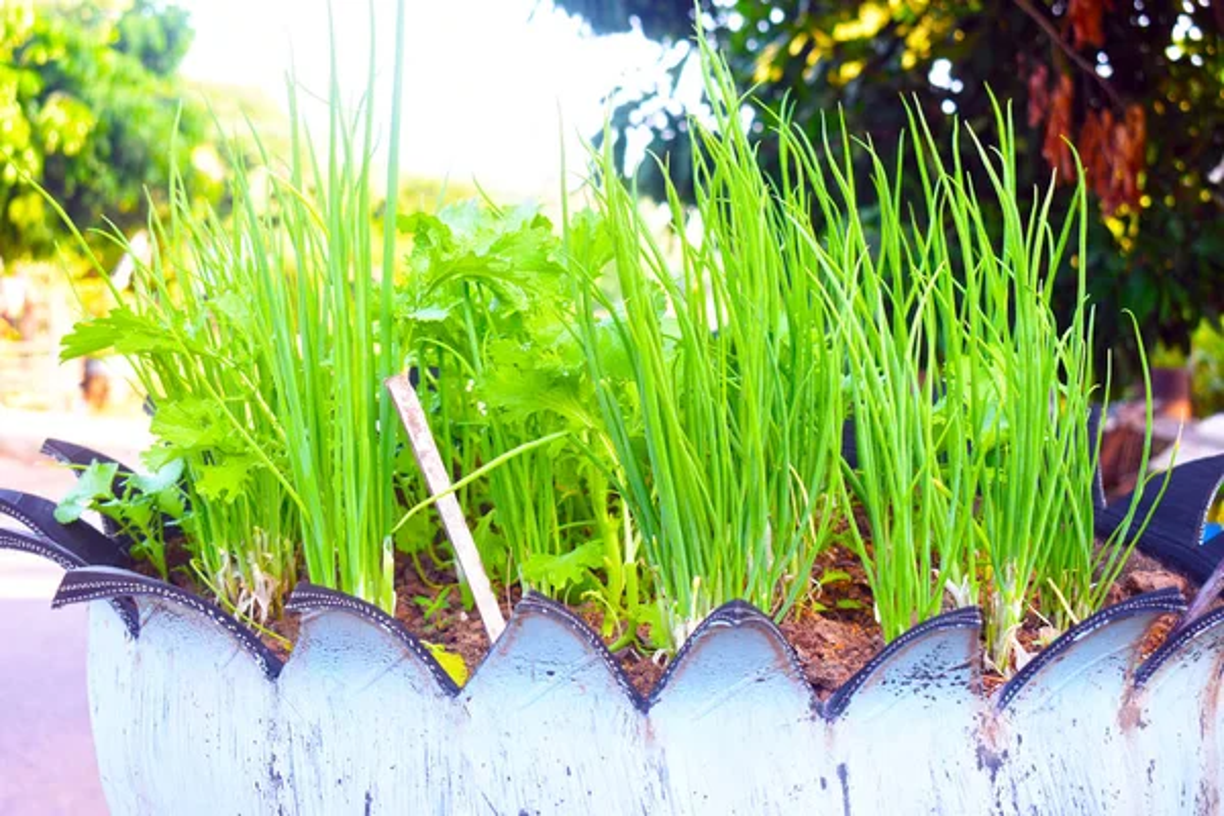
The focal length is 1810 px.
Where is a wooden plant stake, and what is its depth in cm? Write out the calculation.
Position in the image: (445, 502)
Edge pixels: (396, 376), (498, 635)
Size in pixels = sqrt((498 - 396)**2 + (635 - 376)**2) = 278 px
True size ~ 14.9 cm
Distance = focal length * true size / size in pixels = 1810 * 14.9 / 278 = 97.0 cm
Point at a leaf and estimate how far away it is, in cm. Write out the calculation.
Position in the image: (117, 337)
Edge pixels: (64, 339), (168, 333)
Size in pixels = sqrt((168 - 64)**2 + (339 - 333)**2) = 104 px
True size ~ 5.9 cm
Distance = focal length * true size / size in pixels = 1810 * 5.9 / 104 = 102.7 cm
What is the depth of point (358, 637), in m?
0.858
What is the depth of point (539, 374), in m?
0.978
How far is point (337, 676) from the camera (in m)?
0.870
